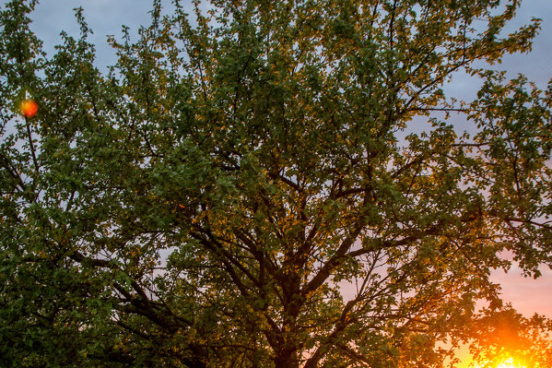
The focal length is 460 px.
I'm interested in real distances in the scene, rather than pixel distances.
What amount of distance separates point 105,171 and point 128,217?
3.51 ft

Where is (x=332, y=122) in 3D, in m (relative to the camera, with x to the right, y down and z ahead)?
(1.15, -1.22, 9.74)

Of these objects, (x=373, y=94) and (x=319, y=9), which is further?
(x=319, y=9)

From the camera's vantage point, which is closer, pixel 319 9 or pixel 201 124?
pixel 201 124

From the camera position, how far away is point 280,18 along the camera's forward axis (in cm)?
1149

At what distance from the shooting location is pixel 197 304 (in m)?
10.3

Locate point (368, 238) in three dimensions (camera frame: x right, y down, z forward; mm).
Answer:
(1923, 1163, 9596)

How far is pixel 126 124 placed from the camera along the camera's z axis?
33.8 feet

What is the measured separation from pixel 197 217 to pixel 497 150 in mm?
6187

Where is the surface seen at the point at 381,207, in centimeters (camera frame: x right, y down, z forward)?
(212, 52, 937)

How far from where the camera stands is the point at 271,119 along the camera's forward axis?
9.81 metres

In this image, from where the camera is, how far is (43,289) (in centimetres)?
810

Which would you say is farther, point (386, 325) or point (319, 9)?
point (319, 9)

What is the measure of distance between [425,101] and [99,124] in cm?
718

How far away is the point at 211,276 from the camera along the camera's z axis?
11.3m

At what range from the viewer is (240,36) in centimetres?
1042

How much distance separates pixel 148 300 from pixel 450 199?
6832mm

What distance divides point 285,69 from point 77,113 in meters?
4.72

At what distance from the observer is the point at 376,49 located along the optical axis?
9168 millimetres

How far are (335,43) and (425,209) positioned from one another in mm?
4160

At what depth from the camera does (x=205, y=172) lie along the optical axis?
8.05 metres
